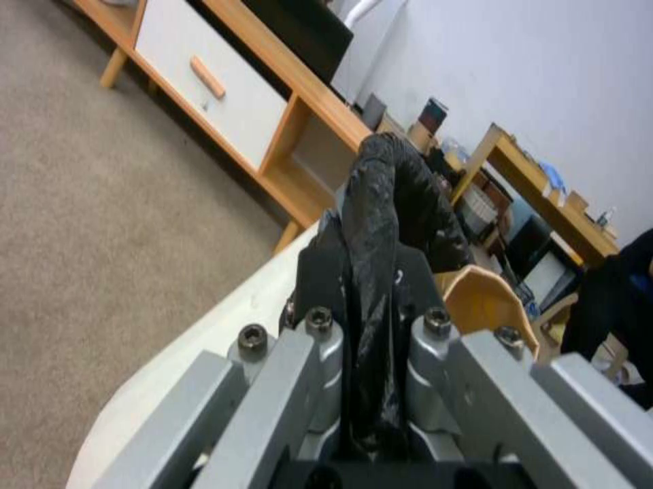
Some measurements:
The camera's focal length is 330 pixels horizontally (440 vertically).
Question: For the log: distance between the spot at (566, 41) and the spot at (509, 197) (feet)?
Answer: about 4.0 feet

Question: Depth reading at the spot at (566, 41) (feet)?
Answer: about 10.4 feet

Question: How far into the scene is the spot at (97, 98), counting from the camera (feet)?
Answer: about 3.3 feet

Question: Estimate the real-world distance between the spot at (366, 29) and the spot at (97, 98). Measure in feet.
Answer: about 9.5 feet

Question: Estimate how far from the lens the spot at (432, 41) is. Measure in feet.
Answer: about 11.6 feet

